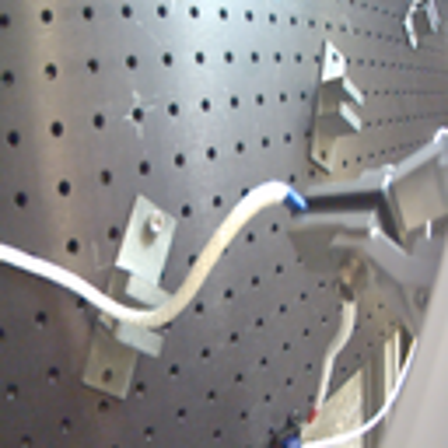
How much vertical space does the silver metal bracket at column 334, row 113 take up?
About 2.9 centimeters
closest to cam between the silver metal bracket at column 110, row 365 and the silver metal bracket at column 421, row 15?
The silver metal bracket at column 110, row 365
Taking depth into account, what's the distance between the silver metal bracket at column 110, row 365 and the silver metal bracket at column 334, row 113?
About 22.1 centimeters
